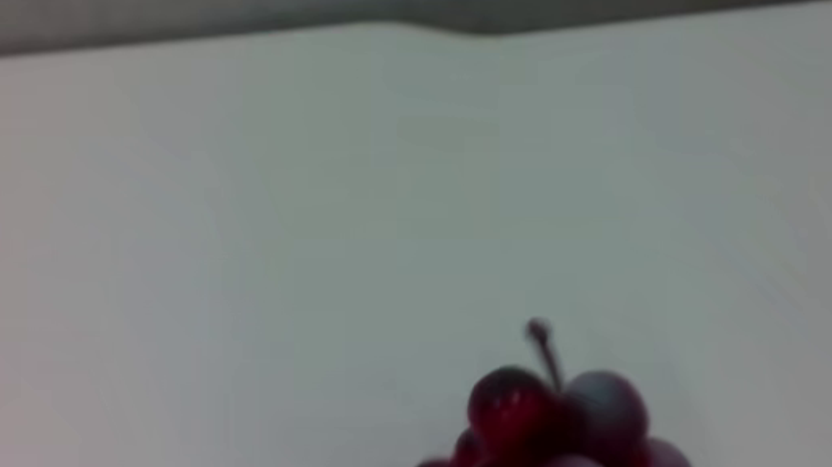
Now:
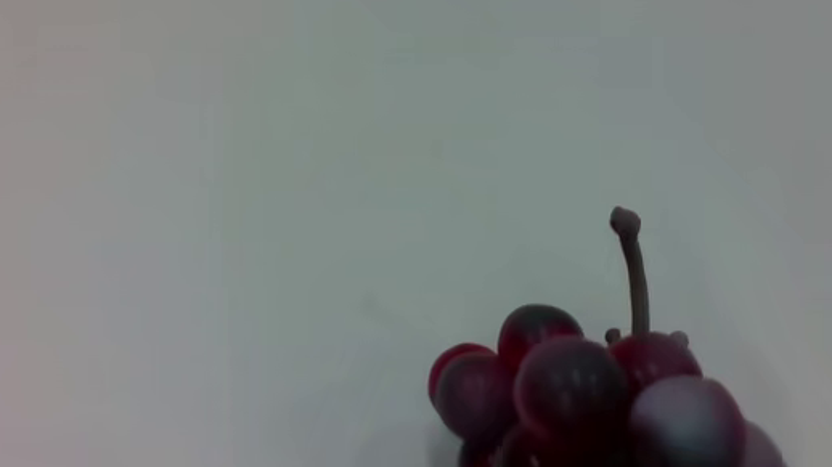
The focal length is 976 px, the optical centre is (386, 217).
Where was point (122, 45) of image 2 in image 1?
[117, 141]
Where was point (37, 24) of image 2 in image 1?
[35, 116]
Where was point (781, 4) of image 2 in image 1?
[750, 131]
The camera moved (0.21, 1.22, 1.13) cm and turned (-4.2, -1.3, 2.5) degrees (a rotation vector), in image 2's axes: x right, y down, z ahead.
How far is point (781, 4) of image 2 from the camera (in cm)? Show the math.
Match in image 1: (750, 131)
Lens distortion: small
Without the rotation = (750, 131) rotated by (4.2, 1.3, -2.5) degrees = (773, 41)
Shift in y = 41 - 4 = 37 px
Pixels from centre = 41 - 217 = -176 px
Depth = (focal length × move down - pixels from centre × move ahead) / shift = (976 × 1.22 - (-176) × 1.13) / 37 = (1190.72 - (-198.88)) / 37 = 1389.6 / 37 = 37.6 cm
